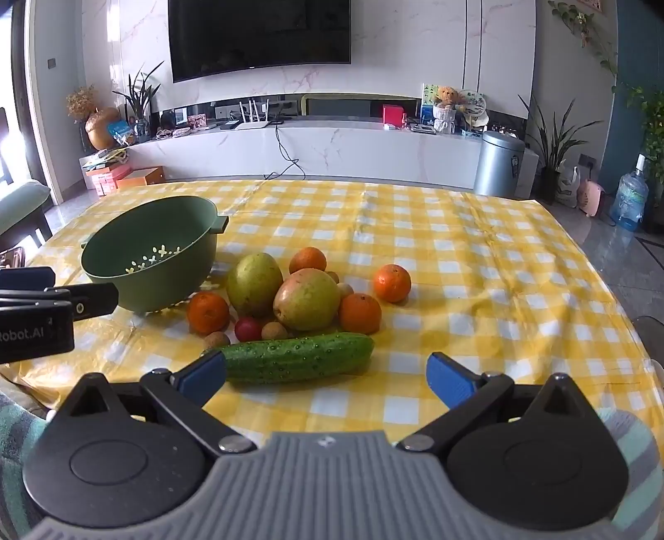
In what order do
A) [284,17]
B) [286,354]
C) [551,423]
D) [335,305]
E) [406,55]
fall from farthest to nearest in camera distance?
[406,55] > [284,17] > [335,305] > [286,354] > [551,423]

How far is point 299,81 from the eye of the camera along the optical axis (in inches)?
66.50

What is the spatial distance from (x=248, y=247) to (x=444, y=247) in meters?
0.295

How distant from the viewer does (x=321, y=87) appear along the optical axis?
1699 millimetres

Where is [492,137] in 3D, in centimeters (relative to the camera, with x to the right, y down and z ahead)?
(86.5, -74.5, 134.1)

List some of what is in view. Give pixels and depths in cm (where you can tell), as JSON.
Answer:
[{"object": "outer orange", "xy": [392, 283], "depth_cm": 34.1}, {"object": "empty colander", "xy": [125, 266]}, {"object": "fruit", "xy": [307, 310], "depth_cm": 29.5}, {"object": "cloth", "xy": [477, 266], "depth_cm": 41.0}]

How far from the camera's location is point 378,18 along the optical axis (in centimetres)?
135.4

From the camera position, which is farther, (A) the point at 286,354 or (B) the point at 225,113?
(B) the point at 225,113

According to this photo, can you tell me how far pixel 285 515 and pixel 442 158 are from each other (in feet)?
6.213

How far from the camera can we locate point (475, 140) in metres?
1.542

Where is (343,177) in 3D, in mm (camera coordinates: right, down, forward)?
(98, -610, 1801)

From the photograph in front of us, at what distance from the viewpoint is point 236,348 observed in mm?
266

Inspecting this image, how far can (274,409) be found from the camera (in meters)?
0.253

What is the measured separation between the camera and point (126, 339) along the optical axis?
31.0 cm

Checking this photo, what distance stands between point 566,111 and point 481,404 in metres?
2.420

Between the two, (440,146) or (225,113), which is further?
(225,113)

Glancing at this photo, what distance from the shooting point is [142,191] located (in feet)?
2.259

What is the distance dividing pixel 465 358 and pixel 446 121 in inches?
69.90
